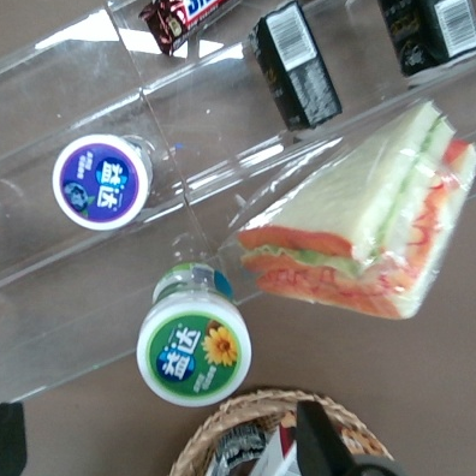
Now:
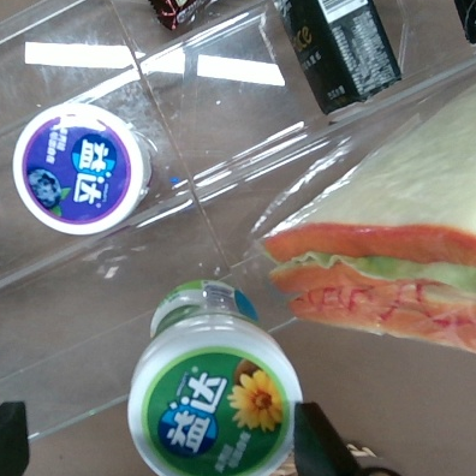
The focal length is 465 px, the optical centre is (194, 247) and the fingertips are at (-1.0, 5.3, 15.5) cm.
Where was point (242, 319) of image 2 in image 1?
[215, 293]
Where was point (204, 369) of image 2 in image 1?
[186, 325]
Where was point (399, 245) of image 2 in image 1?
[315, 244]
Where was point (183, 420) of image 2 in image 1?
[172, 358]
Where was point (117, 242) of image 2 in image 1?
[128, 233]
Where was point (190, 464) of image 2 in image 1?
[177, 387]
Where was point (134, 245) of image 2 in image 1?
[140, 236]
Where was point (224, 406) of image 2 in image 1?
[199, 350]
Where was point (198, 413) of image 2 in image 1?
[182, 354]
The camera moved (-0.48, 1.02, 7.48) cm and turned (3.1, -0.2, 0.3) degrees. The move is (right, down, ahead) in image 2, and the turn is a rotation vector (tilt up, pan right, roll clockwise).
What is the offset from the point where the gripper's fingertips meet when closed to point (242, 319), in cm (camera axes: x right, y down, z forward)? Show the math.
Match in image 1: (215, 293)
Lens distortion: small
With the camera's turn undone = (215, 293) rotated by (-3.1, 0.2, -0.3) degrees = (217, 318)
Shift in x = 217 - 242 = -25 px
Pixels from centre = 217 - 194 = 23 px
Depth = (focal length * move right - pixels from centre * move ahead) / shift = (465 * (-0.48) - 23 * 7.48) / (-25) = (-223.2 - 172.04) / (-25) = -395.24 / (-25) = 15.8 cm
Right of the camera = (x - centre x) * depth / focal length = (242 - 194) * 15.8 / 465 = 1.6 cm
Down from the camera = (y - centre y) * depth / focal length = (319 - 247) * 15.8 / 465 = 2.4 cm
Offset = (right, down, depth) - fingertips = (1.6, 2.4, 15.8) - (-1.0, 5.3, 15.5) = (2.6, -2.9, 0.3) cm
Would the fingertips close on that exact spot? no
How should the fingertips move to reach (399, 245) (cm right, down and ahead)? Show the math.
Match in image 1: (315, 244)
Lens distortion: small
With the camera's turn undone = (315, 244) rotated by (-3.1, 0.2, -0.3) degrees = (317, 269)
Shift in x = 317 - 399 = -82 px
Pixels from centre = 317 - 194 = 123 px
Depth = (focal length * move right - pixels from centre * move ahead) / shift = (465 * (-0.48) - 123 * 7.48) / (-82) = (-223.2 - 920.04) / (-82) = -1143.24 / (-82) = 13.9 cm
Right of the camera = (x - centre x) * depth / focal length = (399 - 194) * 13.9 / 465 = 6.1 cm
Down from the camera = (y - centre y) * depth / focal length = (245 - 247) * 13.9 / 465 = -0.1 cm
Offset = (right, down, depth) - fingertips = (6.1, -0.1, 13.9) - (-1.0, 5.3, 15.5) = (7.1, -5.4, -1.6) cm
Would the fingertips close on that exact spot? no
